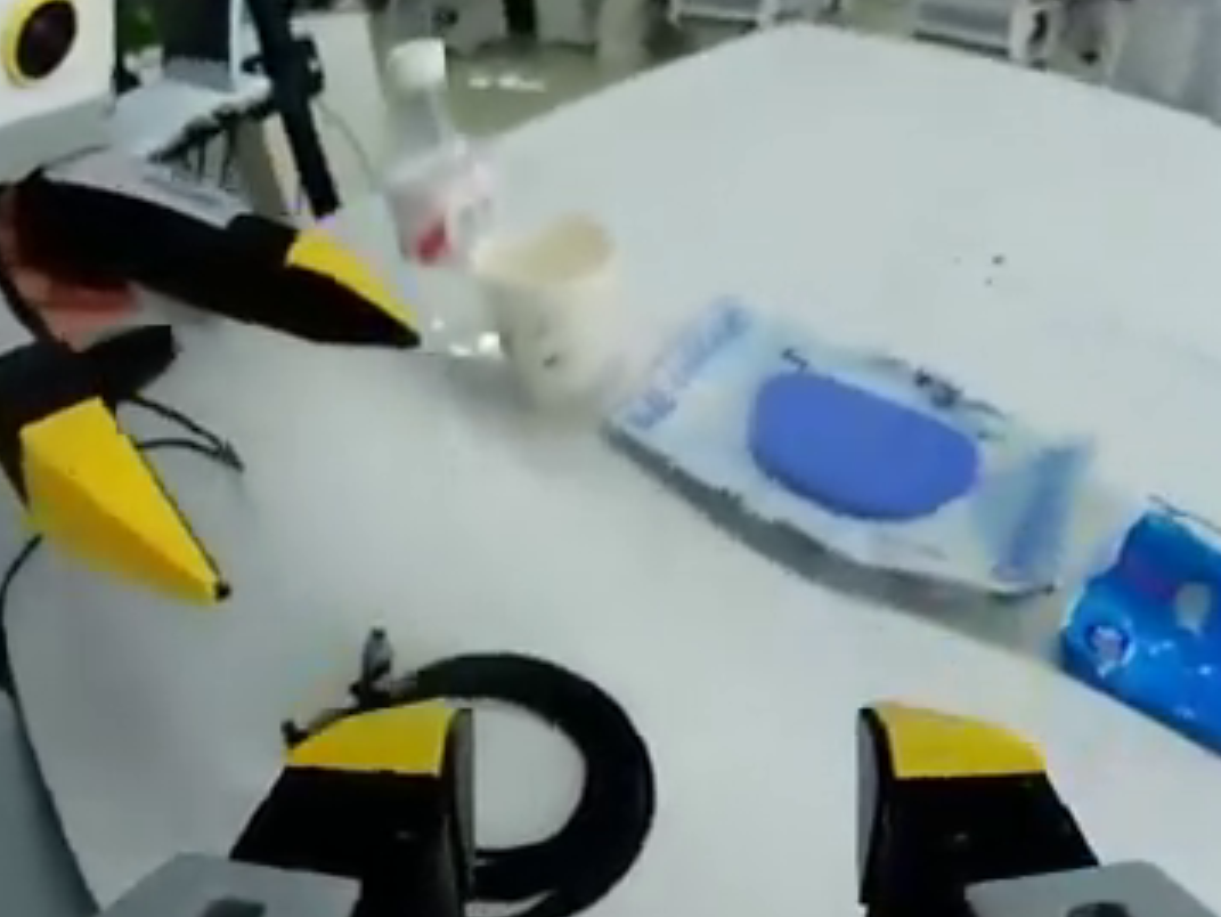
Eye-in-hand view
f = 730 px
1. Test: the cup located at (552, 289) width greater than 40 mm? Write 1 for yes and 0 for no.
1
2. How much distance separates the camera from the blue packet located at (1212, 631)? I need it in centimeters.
The camera is 20.7 cm from the blue packet located at (1212, 631).
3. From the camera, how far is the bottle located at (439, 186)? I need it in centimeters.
Somewhere near 34.0 cm.
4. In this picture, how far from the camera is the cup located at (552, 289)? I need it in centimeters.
About 31.3 cm from the camera.
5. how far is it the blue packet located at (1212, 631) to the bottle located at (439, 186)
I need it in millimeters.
roughly 401 mm
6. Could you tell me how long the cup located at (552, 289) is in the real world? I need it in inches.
close to 3.5 in
